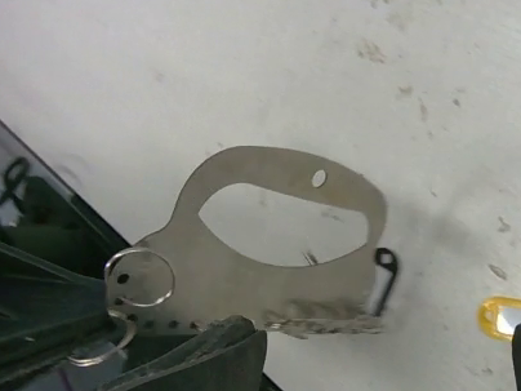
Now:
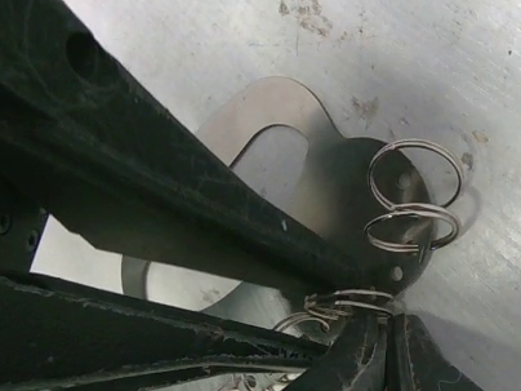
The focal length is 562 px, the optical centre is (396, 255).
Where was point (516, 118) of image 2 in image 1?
[475, 79]
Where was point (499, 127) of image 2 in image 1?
[468, 84]
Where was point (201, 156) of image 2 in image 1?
moved
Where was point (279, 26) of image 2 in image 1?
[358, 62]
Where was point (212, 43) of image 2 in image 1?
[321, 78]
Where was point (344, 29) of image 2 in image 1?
[392, 57]
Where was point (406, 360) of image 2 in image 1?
on the gripper
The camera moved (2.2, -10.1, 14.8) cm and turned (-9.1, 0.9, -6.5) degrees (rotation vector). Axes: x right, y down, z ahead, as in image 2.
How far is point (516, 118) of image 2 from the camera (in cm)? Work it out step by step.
In image 1: (475, 79)
Lens distortion: small
Corrected for the turn = (475, 79) rotated by (9.1, -0.9, 6.5) degrees = (497, -14)
Disparity in y = -14 - 118 = -132 px
Pixels from centre = -14 - 255 = -269 px
Depth = (focal length × move down - pixels from centre × move ahead) / disparity = (562 × (-10.1) - (-269) × 14.8) / (-132) = (-5676.2 - (-3981.2)) / (-132) = -1695 / (-132) = 12.8 cm
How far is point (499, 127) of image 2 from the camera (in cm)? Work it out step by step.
In image 1: (468, 84)
Lens distortion: small
Corrected for the turn = (468, 84) rotated by (9.1, -0.9, 6.5) degrees = (489, -9)
Disparity in y = -9 - 127 = -136 px
Pixels from centre = -9 - 255 = -264 px
Depth = (focal length × move down - pixels from centre × move ahead) / disparity = (562 × (-10.1) - (-264) × 14.8) / (-136) = (-5676.2 - (-3907.2)) / (-136) = -1769 / (-136) = 13.0 cm
